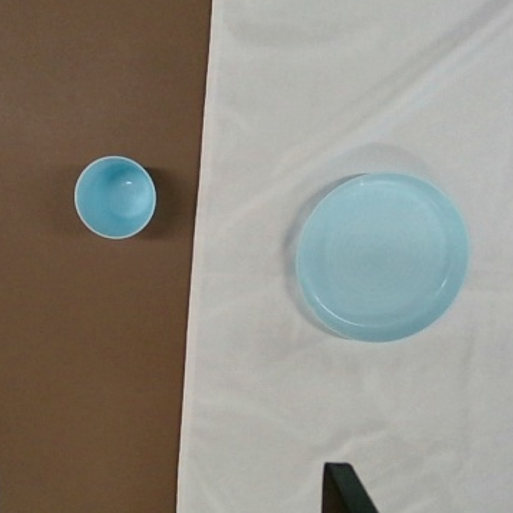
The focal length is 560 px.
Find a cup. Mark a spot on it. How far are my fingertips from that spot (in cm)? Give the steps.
Where the fingertips would meet: at (158, 494), depth ≈ 16.4 cm
Cup: at (115, 198), depth ≈ 58.8 cm
Forward = object depth - fingertip depth = 58.8 - 16.4 = 42.4 cm
Right of the fingertips ≈ -7.2 cm
Down from the fingertips ≈ -15.3 cm
Distance = sqrt(forward^2 + right^2 + down^2) = sqrt(42.4^2 + (-7.2)^2 + (-15.3)^2) = 45.6 cm
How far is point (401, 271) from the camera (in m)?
0.607
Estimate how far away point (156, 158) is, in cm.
59.3
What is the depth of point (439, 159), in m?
0.585
